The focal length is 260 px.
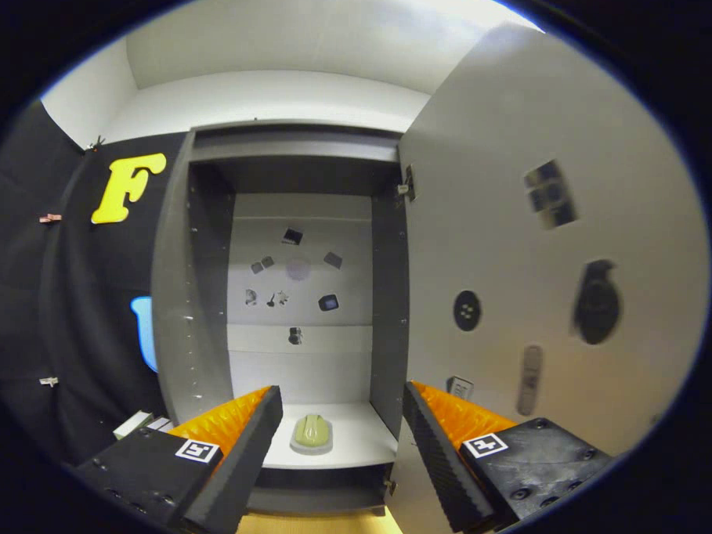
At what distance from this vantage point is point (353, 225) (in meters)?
0.64

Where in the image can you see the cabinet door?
[540,247]

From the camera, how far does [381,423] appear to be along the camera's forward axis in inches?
17.45

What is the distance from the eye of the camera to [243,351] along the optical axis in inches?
20.74

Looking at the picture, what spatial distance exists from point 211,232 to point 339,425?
521 millimetres

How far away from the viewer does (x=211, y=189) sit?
0.43m

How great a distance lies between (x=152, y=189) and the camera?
1.938 feet

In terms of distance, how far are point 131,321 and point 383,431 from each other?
732 millimetres

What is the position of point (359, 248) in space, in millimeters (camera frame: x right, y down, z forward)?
(8, -52, 632)

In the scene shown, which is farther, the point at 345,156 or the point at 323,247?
the point at 323,247

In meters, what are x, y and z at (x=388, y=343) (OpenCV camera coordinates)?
(0.063, 0.167, 0.470)

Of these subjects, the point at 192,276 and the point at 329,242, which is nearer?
the point at 192,276

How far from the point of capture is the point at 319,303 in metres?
0.59

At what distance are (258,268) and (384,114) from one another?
3.032 ft

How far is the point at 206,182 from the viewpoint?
1.305 feet

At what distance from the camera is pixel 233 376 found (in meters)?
0.51

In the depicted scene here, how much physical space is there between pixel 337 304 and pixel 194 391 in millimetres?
383

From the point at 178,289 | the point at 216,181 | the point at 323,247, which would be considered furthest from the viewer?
the point at 323,247

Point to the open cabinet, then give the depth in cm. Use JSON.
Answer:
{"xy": [297, 224], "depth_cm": 61.4}
